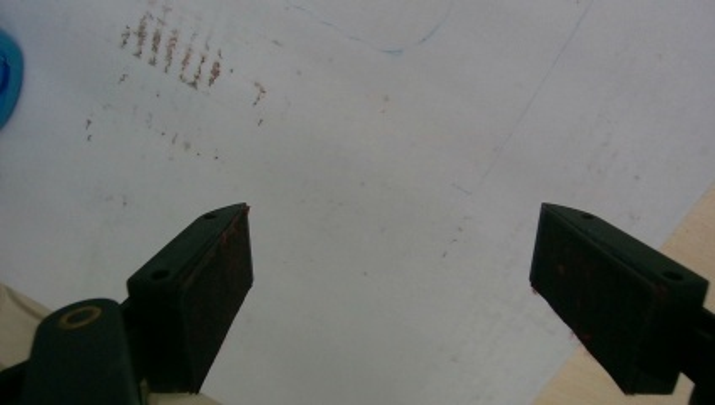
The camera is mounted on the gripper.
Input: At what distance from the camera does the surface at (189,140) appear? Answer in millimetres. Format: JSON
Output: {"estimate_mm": 242}
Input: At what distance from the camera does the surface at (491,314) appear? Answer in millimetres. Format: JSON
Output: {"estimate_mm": 245}
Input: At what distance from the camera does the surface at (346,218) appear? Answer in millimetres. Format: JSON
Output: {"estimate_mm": 241}
